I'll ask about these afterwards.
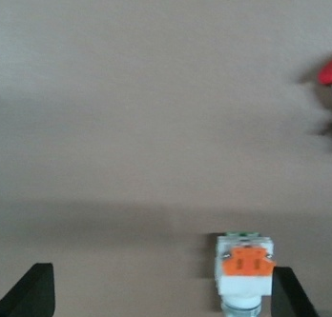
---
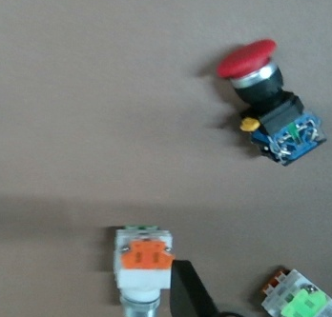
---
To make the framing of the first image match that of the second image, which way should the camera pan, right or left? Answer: right
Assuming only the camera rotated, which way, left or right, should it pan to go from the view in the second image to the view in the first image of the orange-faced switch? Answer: left
